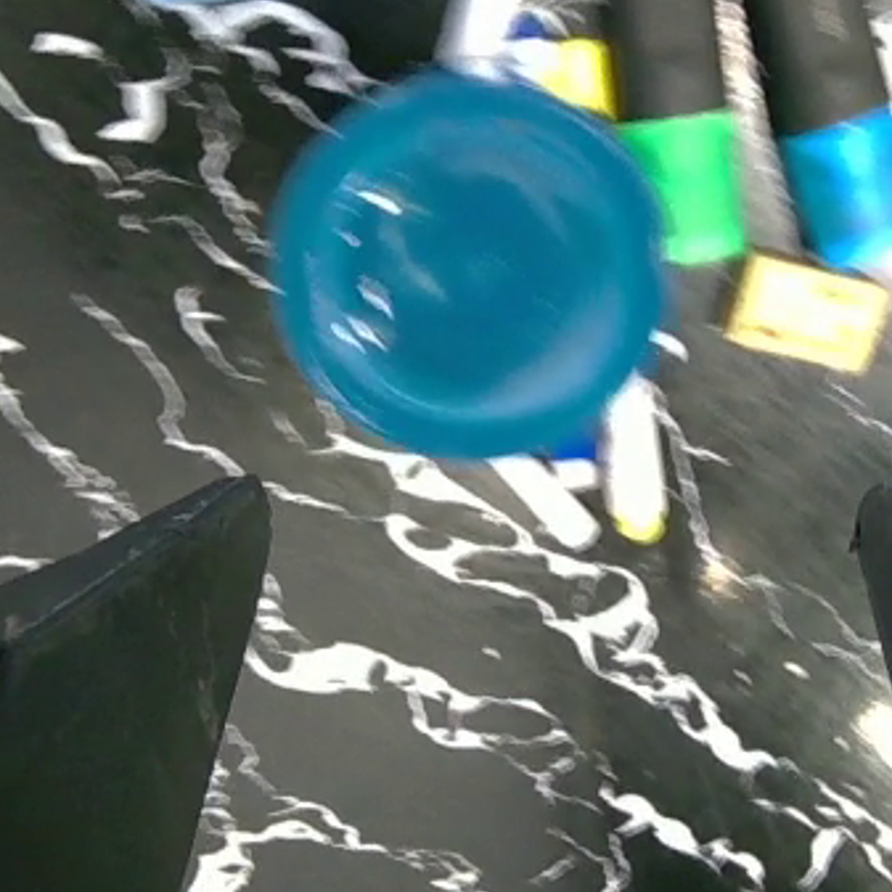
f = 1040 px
**Estimate how far the small yellowish eraser at 795,311 sits to the left or right of the gripper tips. Measure in cm. Positive means left.**
-5.3

**Is the blue cap at 472,234 on the gripper's right or left side?**
left

**In this image, is the green cap at 689,154 less than 20 cm from the tips of the fingers?**
Yes.

**the depth at the blue cap at 472,234, in cm?**
16.2

